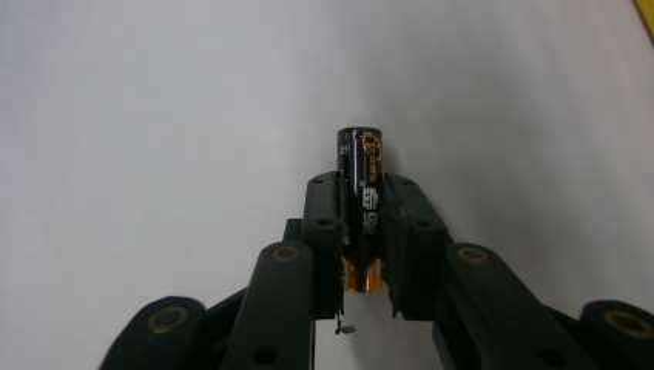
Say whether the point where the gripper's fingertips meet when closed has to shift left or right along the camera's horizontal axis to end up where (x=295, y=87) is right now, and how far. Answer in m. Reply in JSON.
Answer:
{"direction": "left", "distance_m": 0.020}

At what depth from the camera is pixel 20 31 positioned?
129 millimetres

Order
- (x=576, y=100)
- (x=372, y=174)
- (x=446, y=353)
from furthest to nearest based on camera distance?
(x=576, y=100) > (x=372, y=174) > (x=446, y=353)

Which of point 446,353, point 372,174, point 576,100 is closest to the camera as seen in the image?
point 446,353

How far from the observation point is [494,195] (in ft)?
0.39

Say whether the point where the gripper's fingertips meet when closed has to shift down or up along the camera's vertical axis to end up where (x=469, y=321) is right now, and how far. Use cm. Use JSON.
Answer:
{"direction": "down", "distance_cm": 1.6}

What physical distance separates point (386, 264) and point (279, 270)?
0.03m

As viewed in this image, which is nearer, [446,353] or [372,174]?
[446,353]

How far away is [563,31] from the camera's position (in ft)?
0.40

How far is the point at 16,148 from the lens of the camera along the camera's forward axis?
0.413ft

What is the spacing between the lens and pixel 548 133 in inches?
4.70

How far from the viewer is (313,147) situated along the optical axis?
12.2cm

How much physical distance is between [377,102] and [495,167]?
0.05 m

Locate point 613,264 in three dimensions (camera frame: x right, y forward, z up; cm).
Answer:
(10.0, 11.6, -2.8)

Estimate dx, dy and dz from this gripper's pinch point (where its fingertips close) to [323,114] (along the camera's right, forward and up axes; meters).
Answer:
(-0.010, 0.010, 0.032)

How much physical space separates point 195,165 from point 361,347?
0.09 metres

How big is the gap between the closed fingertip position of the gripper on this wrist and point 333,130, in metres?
0.03

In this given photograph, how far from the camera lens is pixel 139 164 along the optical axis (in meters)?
0.12

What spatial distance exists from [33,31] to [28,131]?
3.9 centimetres

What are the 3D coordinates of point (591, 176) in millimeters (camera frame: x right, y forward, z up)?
(94, 118, 3)

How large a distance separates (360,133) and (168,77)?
82mm

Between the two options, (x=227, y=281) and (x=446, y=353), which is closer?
(x=446, y=353)

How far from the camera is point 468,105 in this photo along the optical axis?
121 mm

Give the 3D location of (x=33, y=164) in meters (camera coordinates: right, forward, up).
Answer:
(-0.111, 0.125, 0.008)

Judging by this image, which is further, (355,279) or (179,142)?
(179,142)

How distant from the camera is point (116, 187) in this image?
124 mm
